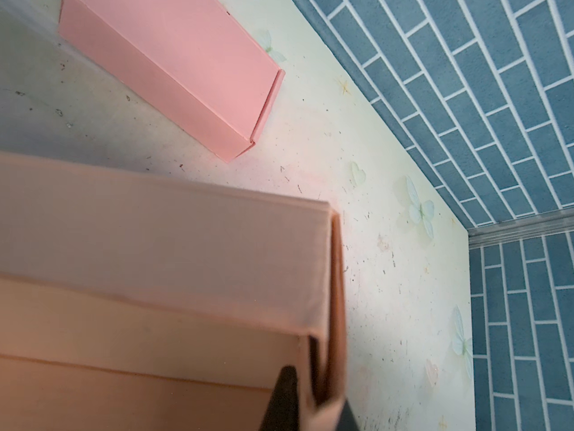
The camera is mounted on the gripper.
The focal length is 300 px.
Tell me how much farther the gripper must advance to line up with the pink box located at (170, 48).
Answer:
Approximately 19.5 cm
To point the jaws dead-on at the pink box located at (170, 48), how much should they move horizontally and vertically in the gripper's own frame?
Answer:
Left: 9.8 cm, then up: 8.5 cm
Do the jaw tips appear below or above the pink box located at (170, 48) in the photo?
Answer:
Below
